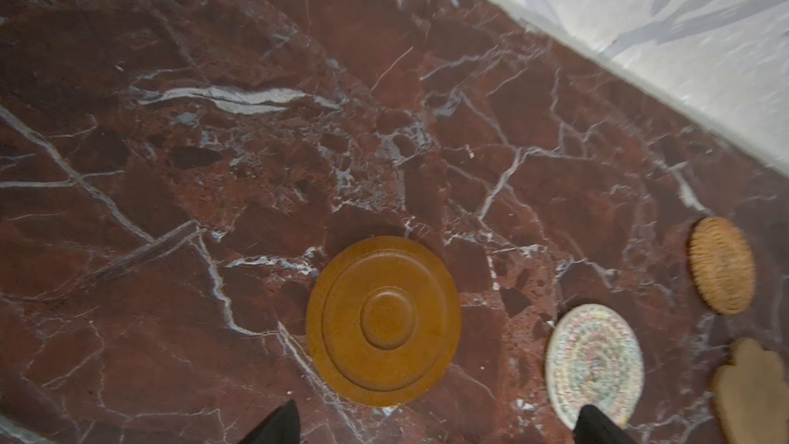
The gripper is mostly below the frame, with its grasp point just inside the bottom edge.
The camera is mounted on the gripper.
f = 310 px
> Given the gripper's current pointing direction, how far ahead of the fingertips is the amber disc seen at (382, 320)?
116 mm or so.
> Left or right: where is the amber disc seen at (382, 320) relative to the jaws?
Left, that's it.
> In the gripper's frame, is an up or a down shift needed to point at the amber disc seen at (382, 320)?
Move the gripper down.
